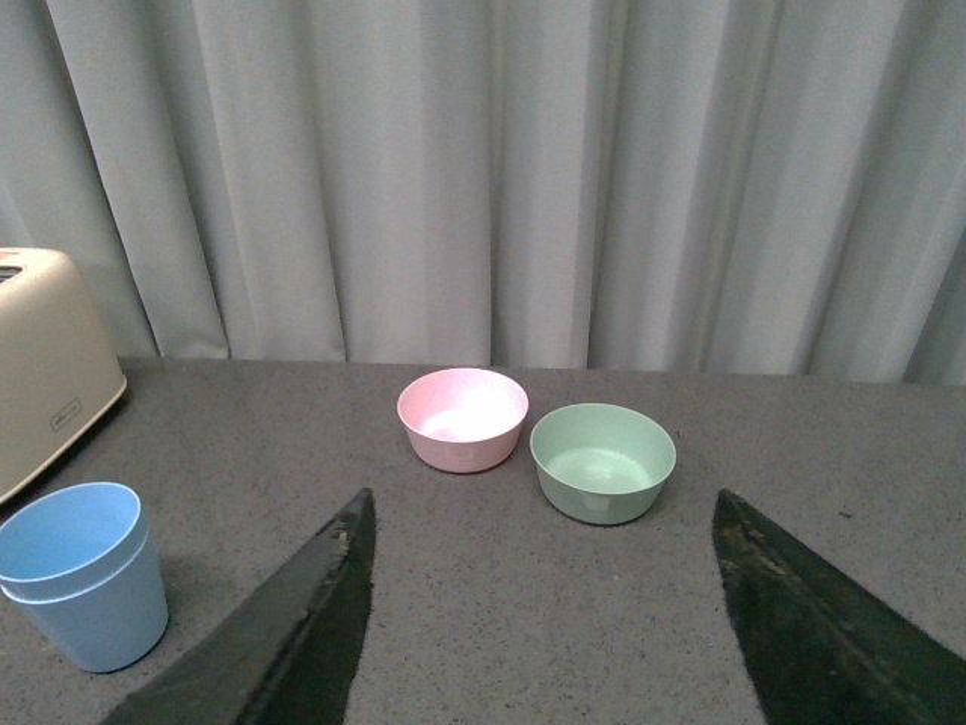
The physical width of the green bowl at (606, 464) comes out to eleven centimetres.
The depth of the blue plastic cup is thirty-eight centimetres.
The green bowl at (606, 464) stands five centimetres high.
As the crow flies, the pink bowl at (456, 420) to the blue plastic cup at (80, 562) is thirty-three centimetres.
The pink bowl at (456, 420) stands five centimetres high.
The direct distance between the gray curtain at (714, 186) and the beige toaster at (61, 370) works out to sixty-five centimetres.
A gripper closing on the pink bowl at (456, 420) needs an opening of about eleven centimetres.
